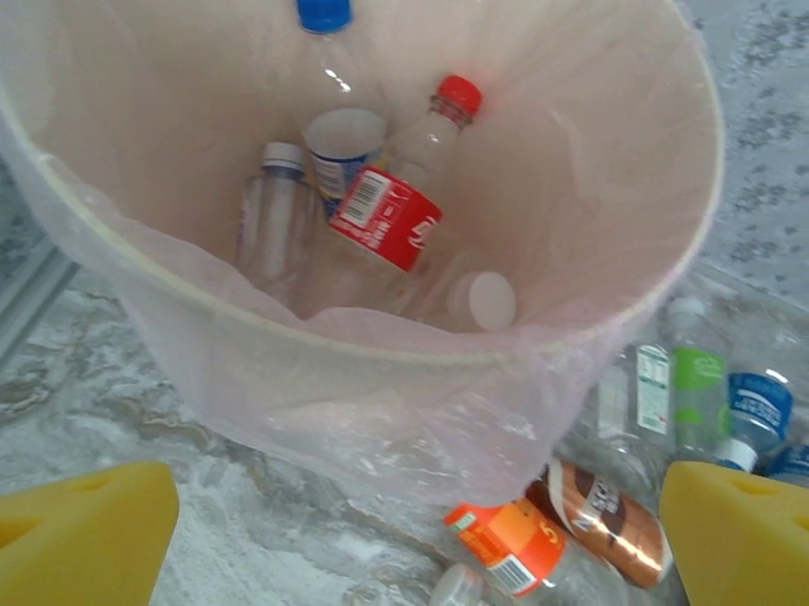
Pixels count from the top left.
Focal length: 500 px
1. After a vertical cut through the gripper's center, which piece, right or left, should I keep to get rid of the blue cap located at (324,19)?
right
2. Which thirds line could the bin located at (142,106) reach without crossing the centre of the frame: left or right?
left
